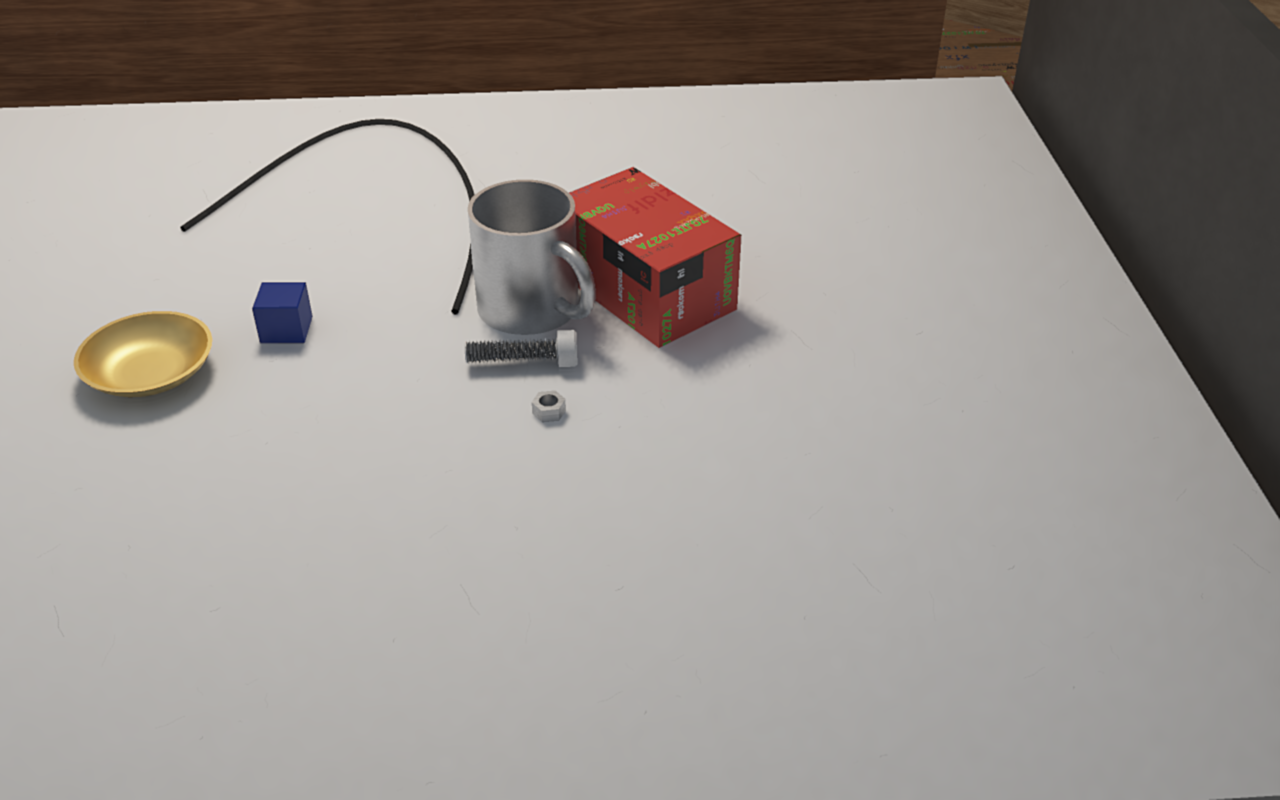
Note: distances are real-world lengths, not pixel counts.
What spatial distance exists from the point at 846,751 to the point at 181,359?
0.522 metres

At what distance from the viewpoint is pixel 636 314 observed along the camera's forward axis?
921 millimetres

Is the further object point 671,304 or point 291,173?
point 291,173

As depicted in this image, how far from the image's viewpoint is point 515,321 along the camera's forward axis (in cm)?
92.2

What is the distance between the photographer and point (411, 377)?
892 millimetres

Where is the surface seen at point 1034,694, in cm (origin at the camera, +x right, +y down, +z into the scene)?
(20.6, 15.4, 68.9)

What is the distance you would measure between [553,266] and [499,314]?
0.055m

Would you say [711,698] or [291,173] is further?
[291,173]

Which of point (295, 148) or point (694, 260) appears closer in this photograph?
point (694, 260)

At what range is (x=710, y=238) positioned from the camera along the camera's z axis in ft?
2.971

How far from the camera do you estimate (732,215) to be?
105.1 centimetres

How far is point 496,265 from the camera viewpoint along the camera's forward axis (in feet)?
2.940

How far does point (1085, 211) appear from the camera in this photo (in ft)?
3.466

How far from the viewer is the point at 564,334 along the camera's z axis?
2.915ft

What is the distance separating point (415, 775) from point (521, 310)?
0.364 metres

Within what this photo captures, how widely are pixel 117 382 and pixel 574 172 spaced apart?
41.0 cm

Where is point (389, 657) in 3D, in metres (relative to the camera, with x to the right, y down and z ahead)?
(-0.134, 0.138, 0.708)

